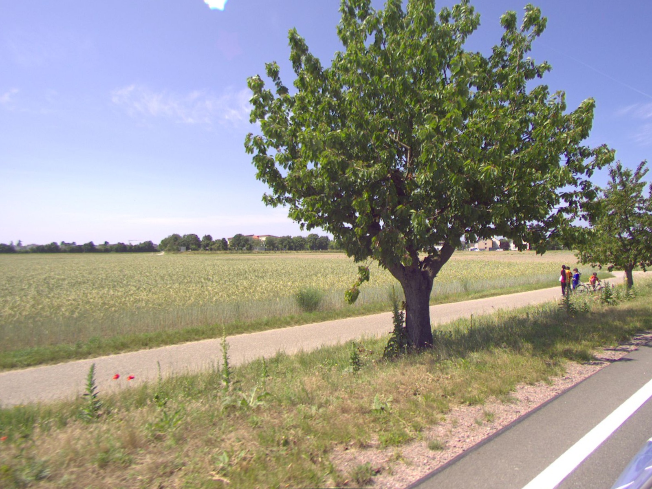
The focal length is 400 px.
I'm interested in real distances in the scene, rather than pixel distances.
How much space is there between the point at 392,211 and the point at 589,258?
1631 cm

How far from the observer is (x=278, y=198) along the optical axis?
313 inches

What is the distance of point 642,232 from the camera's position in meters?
16.9

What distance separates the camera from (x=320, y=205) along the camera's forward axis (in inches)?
273

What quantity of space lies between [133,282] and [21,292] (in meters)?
3.29

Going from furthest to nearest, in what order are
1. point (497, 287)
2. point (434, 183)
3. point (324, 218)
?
1. point (497, 287)
2. point (324, 218)
3. point (434, 183)

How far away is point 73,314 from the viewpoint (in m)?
10.8

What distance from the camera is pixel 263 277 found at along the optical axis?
19.0m

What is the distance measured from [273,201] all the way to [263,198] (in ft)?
0.63

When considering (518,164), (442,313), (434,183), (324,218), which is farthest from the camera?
(442,313)

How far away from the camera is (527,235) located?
7.39 metres

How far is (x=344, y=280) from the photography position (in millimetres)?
17657

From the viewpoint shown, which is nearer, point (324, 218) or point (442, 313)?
point (324, 218)

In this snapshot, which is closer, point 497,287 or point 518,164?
point 518,164

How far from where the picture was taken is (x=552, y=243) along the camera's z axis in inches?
275

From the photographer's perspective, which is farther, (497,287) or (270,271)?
(497,287)

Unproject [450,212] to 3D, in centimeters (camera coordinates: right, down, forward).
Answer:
(203, -51, 655)

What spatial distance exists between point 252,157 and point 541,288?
22641 millimetres

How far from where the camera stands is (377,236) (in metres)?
6.21

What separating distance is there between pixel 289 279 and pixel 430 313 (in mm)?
6000

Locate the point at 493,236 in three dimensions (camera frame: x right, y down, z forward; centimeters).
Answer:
(303, -13, 723)

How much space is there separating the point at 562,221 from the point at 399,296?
3532 millimetres

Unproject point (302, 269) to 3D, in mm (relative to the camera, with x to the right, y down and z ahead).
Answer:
(-1305, 1381, 23227)
